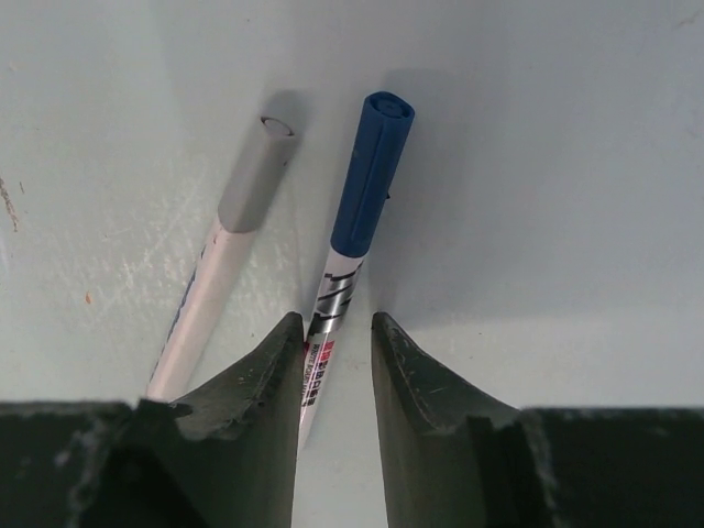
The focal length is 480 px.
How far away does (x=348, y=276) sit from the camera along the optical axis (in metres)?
0.13

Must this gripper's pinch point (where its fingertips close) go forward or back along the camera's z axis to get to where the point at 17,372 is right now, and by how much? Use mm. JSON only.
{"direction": "forward", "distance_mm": 37}

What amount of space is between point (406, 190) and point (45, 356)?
0.15 meters

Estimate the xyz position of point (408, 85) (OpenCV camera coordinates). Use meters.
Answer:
(0.014, -0.043, 0.114)

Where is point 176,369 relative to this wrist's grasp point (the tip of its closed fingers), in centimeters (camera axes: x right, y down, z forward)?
(-5.4, 1.7, 0.9)

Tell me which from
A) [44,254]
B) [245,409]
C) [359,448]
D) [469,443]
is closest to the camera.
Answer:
[469,443]

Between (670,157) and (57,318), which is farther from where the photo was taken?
(57,318)

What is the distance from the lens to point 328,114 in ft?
0.39

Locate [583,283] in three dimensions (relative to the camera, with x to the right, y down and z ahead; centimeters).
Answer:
(6.6, 0.5, 13.6)

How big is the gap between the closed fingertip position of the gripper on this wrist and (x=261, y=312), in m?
0.03

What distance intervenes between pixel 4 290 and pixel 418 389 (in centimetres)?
15.7

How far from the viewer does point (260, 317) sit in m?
0.15

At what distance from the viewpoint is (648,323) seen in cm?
14.0

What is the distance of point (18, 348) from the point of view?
0.18 m

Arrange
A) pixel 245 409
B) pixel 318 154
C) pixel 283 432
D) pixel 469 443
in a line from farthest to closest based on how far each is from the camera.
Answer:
pixel 318 154, pixel 283 432, pixel 245 409, pixel 469 443

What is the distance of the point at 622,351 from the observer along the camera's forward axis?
146 mm

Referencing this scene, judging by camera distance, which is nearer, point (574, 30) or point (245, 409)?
point (245, 409)

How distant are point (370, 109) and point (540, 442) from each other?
9.0 centimetres

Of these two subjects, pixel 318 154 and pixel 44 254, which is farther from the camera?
pixel 44 254

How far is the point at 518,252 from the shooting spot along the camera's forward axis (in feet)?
0.44

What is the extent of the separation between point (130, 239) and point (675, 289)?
0.529 feet

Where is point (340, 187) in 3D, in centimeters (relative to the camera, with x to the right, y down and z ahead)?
(-0.3, -2.1, 12.9)

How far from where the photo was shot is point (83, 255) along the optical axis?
5.97 inches

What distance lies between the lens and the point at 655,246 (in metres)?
0.13

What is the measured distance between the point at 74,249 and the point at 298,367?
0.278 ft

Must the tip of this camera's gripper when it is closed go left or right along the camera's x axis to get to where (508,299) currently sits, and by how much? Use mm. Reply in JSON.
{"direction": "right", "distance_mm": 51}

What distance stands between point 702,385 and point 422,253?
9.9 centimetres
